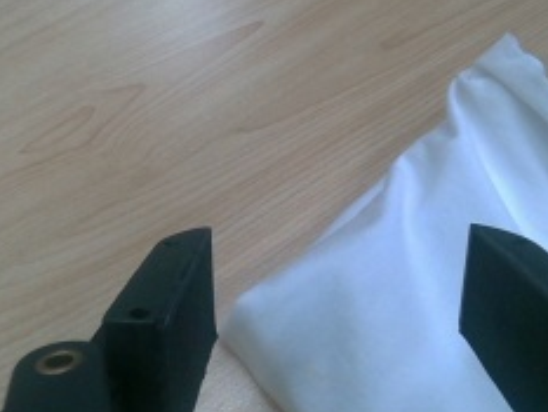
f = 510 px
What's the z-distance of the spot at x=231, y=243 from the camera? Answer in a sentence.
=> Relative to the camera, the spot at x=231, y=243 sits at a depth of 7.7 inches.
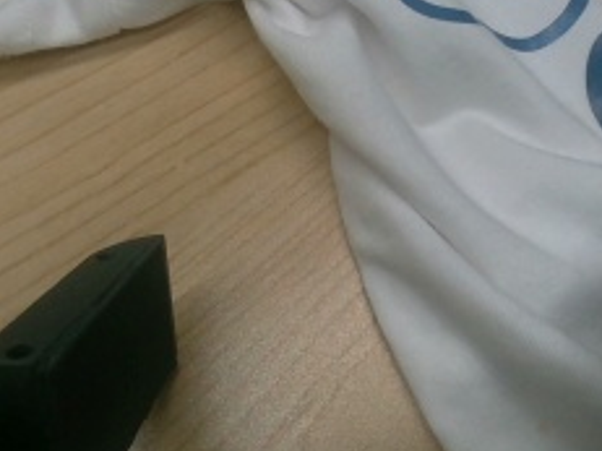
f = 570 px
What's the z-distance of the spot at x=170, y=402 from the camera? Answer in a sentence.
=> Relative to the camera, the spot at x=170, y=402 sits at a depth of 3.9 inches.
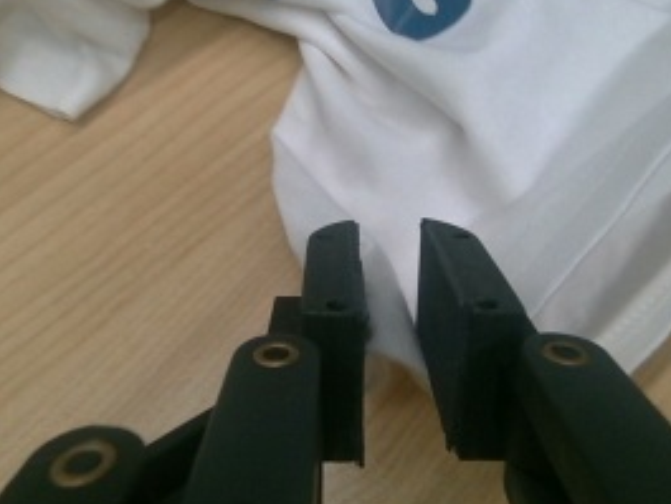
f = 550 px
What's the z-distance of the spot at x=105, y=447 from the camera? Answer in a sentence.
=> Relative to the camera, the spot at x=105, y=447 sits at a depth of 2.3 inches.
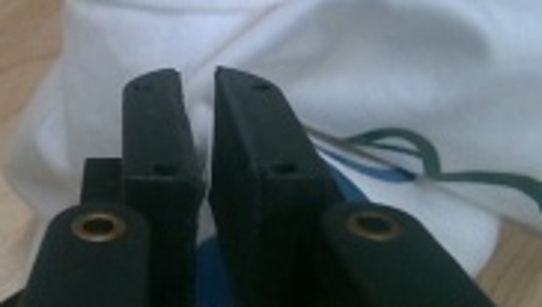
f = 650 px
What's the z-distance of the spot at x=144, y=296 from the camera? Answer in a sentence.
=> Relative to the camera, the spot at x=144, y=296 sits at a depth of 2.4 inches.
